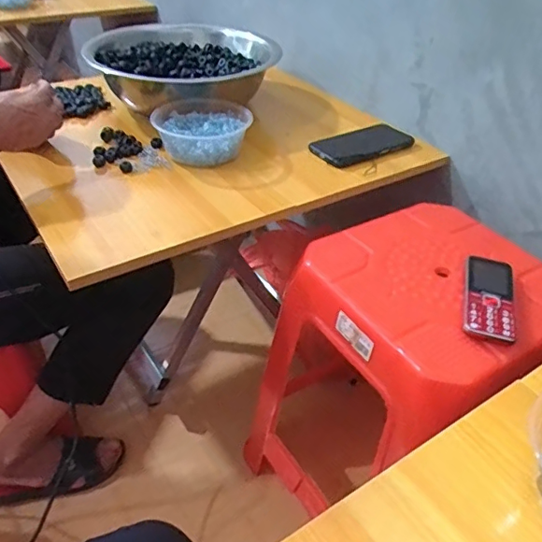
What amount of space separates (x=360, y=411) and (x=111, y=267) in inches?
25.33

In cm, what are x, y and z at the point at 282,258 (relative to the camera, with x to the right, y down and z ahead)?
(2.2, -2.4, 98.5)

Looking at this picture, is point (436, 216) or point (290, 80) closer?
point (436, 216)

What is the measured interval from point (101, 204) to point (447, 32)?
55.6 cm

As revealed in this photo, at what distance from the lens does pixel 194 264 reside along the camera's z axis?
47.66 inches

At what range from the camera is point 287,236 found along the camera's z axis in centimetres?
101.7

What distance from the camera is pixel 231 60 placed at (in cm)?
91.9

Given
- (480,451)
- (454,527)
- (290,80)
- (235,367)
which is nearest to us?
(454,527)

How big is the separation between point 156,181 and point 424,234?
38.4cm

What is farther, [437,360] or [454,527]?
[437,360]

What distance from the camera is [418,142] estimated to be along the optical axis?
0.841 metres

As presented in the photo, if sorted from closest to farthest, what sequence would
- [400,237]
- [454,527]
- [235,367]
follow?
[454,527] → [400,237] → [235,367]

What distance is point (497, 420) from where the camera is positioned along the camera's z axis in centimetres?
43.0

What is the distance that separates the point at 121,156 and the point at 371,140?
385mm

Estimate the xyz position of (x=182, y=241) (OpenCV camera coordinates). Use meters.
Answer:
(-0.106, -0.035, 0.626)

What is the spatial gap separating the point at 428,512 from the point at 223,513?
1.963 feet

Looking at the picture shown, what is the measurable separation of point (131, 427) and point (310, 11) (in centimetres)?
86.9

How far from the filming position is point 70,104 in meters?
0.920

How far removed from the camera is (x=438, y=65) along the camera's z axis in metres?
0.788

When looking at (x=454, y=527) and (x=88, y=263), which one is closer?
(x=454, y=527)

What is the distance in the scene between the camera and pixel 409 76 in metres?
0.836

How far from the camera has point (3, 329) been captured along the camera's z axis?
0.746 meters

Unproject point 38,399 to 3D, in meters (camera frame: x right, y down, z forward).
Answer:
(-0.362, 0.200, 0.814)
